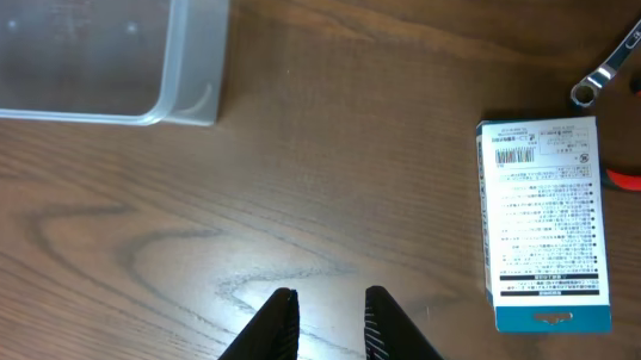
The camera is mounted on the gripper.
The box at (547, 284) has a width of 77 mm.
